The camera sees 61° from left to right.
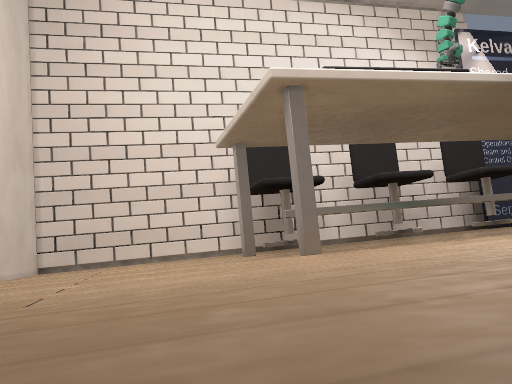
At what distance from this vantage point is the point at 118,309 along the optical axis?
0.489m

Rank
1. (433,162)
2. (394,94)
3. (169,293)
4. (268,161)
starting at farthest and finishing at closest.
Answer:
(433,162)
(268,161)
(394,94)
(169,293)

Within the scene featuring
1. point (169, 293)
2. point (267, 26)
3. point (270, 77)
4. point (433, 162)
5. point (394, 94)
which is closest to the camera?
point (169, 293)

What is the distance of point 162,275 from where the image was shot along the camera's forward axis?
4.027 ft

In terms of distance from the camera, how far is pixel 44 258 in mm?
3597

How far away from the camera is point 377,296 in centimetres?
38.9

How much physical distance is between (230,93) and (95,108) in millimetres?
1263

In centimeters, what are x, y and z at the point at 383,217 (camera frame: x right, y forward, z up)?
(133.0, 453.9, -26.6)

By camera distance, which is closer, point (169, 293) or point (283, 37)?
point (169, 293)

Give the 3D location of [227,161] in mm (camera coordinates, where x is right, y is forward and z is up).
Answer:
(-272, 4157, 292)

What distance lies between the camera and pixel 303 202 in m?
1.739

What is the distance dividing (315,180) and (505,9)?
3991 millimetres

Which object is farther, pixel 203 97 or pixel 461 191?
pixel 461 191

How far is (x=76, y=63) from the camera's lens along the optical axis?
3.919m

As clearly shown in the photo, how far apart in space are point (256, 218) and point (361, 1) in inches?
108.45

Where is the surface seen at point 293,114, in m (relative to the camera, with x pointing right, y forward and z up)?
(0.154, 1.785, 0.318)

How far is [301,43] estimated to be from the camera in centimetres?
457.2

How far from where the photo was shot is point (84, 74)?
3907 millimetres

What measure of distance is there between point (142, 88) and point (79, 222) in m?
1.341

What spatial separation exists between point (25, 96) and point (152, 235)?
60.66 inches

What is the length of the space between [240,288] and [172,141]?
3.573m

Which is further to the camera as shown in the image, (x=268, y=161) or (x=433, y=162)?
(x=433, y=162)

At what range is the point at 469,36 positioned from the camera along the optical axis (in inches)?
192.16
